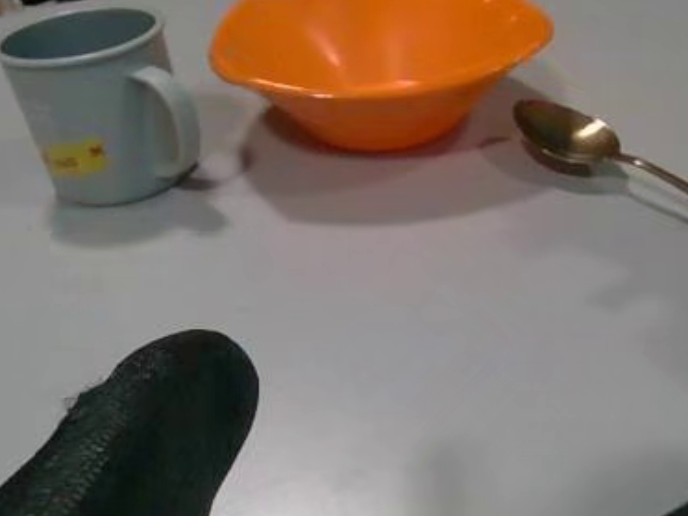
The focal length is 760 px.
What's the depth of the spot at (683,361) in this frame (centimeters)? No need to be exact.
About 26 centimetres
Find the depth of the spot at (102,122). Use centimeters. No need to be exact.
About 37 centimetres
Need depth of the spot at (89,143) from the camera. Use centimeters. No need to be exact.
About 38 centimetres
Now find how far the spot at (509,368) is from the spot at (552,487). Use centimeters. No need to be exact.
About 6 centimetres
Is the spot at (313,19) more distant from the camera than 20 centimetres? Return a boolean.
True
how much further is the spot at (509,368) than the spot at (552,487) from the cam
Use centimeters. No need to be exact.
About 5 centimetres
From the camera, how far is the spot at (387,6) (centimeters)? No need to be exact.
About 49 centimetres
